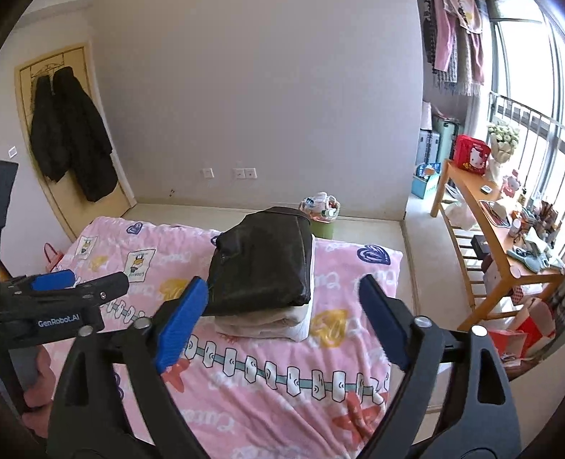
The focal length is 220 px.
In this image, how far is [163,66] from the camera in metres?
1.146

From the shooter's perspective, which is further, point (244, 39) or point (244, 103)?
point (244, 103)

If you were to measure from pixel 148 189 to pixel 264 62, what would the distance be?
1.772 meters

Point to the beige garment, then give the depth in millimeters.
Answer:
(264, 325), 529 millimeters

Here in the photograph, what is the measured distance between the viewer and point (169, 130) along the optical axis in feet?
5.015

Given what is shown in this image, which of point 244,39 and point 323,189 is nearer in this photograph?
point 244,39

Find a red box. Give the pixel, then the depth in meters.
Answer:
(469, 154), 1.010 meters

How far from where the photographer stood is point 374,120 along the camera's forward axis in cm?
115.1

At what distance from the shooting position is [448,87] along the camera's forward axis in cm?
103.3

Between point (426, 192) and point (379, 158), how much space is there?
29.69 inches

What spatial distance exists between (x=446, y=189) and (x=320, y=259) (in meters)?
1.444

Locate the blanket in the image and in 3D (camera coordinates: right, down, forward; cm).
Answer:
(267, 401), at (-3.7, 42.3, 42.3)

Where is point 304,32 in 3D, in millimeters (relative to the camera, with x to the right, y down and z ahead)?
(122, -1116, 881)

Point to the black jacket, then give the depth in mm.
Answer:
[264, 261], 530 mm

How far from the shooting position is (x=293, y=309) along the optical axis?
1.574 feet

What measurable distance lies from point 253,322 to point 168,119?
1689 mm

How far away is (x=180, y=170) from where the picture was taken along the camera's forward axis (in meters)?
1.783

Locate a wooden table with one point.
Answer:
[496,241]

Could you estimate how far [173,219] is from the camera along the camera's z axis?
187.1cm

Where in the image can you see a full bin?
(321, 212)

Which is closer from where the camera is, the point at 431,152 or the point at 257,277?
the point at 257,277

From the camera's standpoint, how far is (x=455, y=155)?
3.749ft

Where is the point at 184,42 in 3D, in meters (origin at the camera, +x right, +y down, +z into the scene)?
(-0.685, -1.283, 1.003)
